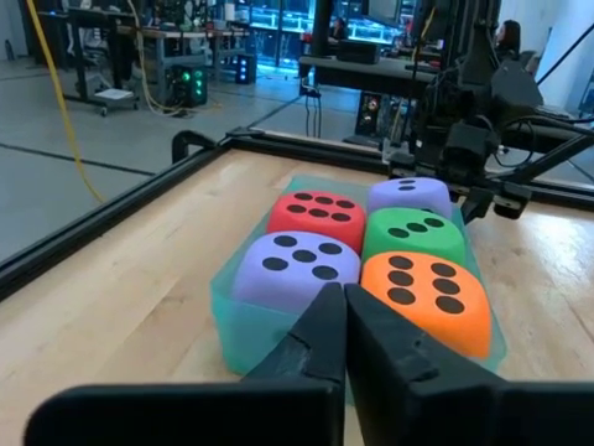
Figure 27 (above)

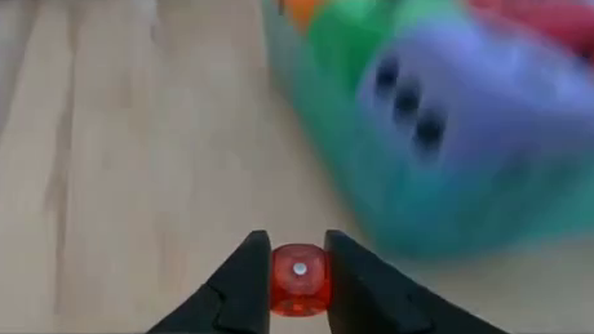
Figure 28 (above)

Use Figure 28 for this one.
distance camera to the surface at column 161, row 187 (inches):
9.4
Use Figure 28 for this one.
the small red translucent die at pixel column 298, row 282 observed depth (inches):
3.6
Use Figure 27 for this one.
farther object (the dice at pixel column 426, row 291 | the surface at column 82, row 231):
surface at column 82, row 231
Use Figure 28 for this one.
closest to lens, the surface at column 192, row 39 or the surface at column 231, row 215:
surface at column 231, row 215
